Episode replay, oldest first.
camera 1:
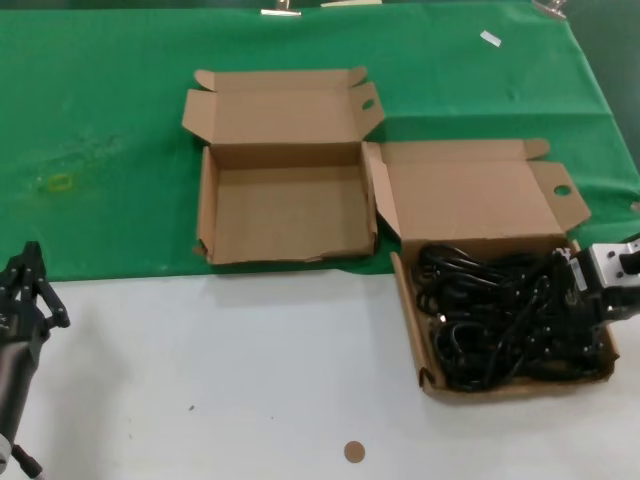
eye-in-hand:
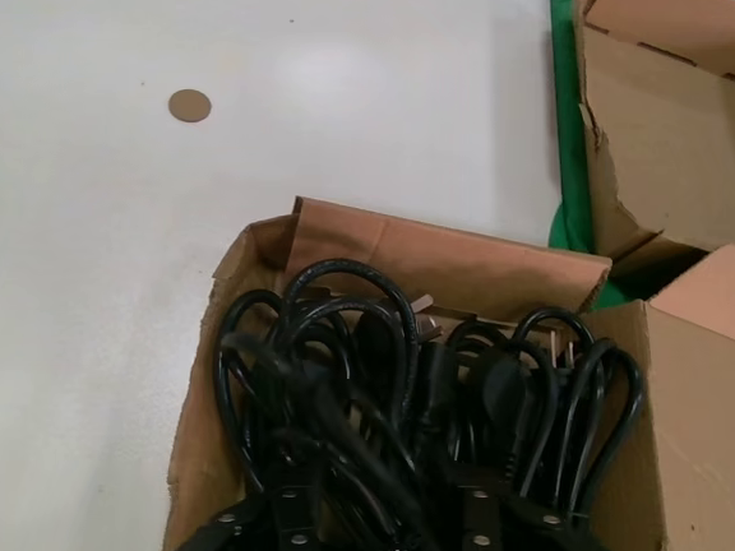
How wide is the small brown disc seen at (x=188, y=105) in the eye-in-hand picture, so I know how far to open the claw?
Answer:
27 mm.
